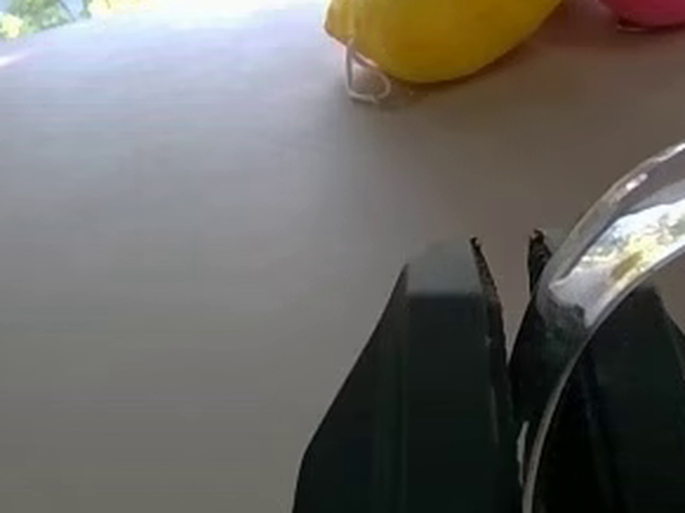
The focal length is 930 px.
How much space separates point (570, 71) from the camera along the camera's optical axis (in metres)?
0.392

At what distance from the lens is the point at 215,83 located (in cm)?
44.9

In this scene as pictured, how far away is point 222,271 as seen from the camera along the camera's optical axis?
30.5cm

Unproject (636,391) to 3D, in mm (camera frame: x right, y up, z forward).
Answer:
(22, -10, 69)

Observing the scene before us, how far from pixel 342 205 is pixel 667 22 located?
0.190 metres

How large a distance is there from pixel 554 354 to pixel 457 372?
10 millimetres

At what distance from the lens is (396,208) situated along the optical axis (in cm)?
32.1

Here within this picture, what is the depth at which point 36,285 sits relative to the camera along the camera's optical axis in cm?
31.9

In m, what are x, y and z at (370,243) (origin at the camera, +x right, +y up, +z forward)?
(0.010, 0.005, 0.303)

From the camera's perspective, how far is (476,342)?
2.83 inches

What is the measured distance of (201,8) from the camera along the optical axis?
0.560m

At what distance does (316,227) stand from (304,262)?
0.82 inches

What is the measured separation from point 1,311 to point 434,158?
15.8 centimetres

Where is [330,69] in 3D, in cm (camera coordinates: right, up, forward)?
(-0.5, 8.9, 44.0)

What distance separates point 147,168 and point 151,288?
0.092m

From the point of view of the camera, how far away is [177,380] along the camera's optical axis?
260mm

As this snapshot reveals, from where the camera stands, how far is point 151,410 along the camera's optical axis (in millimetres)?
251

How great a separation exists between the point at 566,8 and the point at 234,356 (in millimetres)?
283
